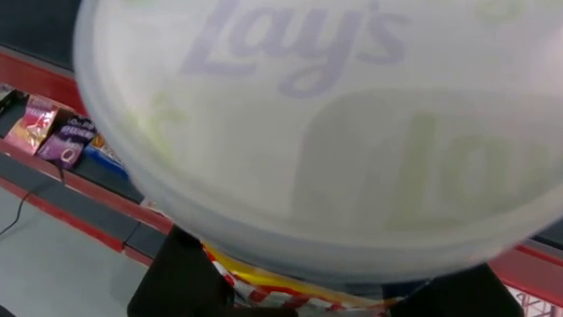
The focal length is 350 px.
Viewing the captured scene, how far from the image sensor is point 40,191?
49.33 inches

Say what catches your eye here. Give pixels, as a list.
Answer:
- lid (351, 101)

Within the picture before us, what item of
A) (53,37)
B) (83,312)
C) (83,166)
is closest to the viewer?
(53,37)

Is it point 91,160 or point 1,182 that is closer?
point 91,160

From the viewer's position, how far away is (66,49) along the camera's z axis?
393mm

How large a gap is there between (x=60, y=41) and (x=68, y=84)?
7.0 cm

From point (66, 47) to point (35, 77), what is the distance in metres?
0.047

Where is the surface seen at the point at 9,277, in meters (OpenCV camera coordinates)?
(-0.929, 0.407, 1.196)

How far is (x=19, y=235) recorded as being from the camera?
1.264 m

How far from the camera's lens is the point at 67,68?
1.229 feet

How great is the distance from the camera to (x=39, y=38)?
40.8cm

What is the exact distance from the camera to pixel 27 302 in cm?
115.1

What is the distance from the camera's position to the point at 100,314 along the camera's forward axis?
1108 millimetres

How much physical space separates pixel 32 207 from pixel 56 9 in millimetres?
1145

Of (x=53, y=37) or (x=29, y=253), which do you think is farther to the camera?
(x=29, y=253)

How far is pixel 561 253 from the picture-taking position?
23.7 cm

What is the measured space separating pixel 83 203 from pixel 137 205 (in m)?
0.604

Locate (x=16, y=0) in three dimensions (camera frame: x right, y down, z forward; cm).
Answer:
(-35.0, -20.9, 46.0)
